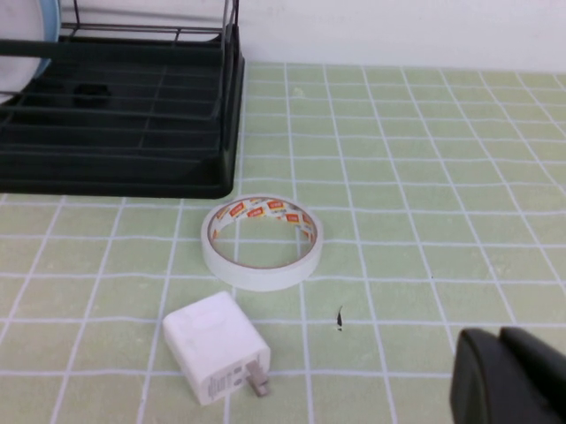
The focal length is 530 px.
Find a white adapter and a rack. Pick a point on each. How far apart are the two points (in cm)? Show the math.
White adapter: pixel (221, 352), depth ≈ 33.0 cm
Rack: pixel (126, 117), depth ≈ 54.0 cm
Gap across the image ≈ 22.1 cm
Depth gap = 54.0 - 33.0 = 21.0 cm
Straight-line distance = √(gap across the image² + depth gap²) = √(22.1² + 21.0²) = 30.5 cm
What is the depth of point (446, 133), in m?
0.611
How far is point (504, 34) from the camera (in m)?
0.727
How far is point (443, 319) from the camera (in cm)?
40.2
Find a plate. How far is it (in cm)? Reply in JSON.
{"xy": [20, 15], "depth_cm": 53.5}
